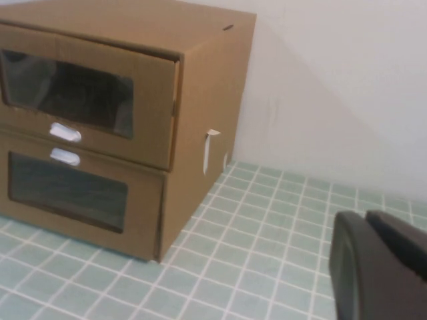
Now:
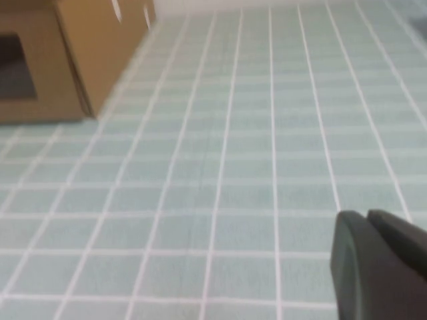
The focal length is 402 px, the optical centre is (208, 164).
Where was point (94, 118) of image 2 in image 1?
[158, 263]
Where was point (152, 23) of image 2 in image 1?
[227, 166]
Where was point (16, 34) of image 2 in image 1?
[126, 185]
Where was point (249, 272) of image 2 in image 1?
out of view
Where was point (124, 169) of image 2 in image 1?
out of view
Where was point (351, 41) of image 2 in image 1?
hidden
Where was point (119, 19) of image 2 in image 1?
[205, 172]
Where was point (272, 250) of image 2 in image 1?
out of view
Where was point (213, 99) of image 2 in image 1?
[263, 277]
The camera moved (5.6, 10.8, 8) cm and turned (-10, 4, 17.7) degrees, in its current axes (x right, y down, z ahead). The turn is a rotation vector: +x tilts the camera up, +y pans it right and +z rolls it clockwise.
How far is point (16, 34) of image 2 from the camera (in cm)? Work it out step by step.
In image 1: (126, 185)
Lens distortion: small
With the camera's turn undone = (126, 185) rotated by (10, -4, -17.7) degrees = (96, 144)
Disparity in y = 144 - 34 = 110 px
Pixels from centre = 144 - 164 = -20 px
Depth = (focal length * move down - pixels from centre * move ahead) / disparity = (402 * 10.8 - (-20) * 8) / 110 = (4341.6 - (-160)) / 110 = 4501.6 / 110 = 40.9 cm
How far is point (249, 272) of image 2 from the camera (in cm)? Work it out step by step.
In image 1: out of view, so can't triangulate
Depth by eye ~ 27.7 cm
